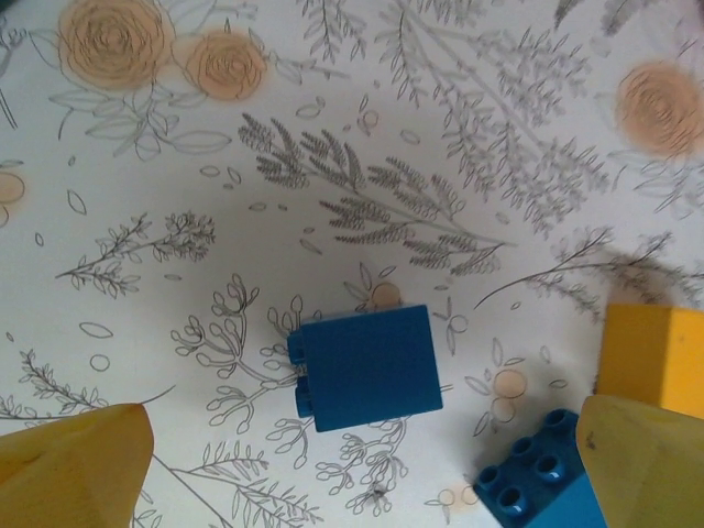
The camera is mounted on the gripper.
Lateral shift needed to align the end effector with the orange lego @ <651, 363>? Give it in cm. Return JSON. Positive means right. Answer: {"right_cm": 9.7}
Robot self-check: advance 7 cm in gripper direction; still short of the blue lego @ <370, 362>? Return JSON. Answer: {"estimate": false}
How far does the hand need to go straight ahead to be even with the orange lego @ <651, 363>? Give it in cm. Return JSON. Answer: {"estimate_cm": 4.4}
